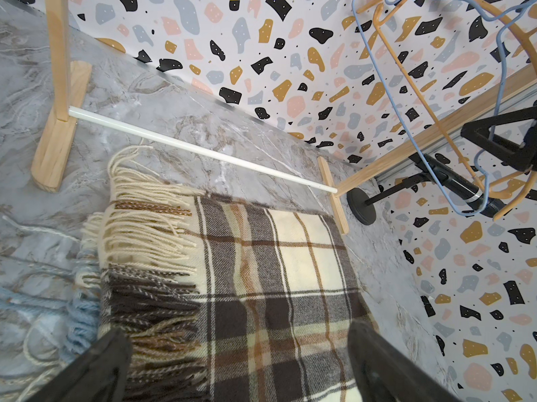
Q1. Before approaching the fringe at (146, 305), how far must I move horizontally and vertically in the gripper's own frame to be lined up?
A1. left by 0.097 m and down by 0.102 m

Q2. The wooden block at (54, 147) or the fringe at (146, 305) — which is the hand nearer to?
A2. fringe

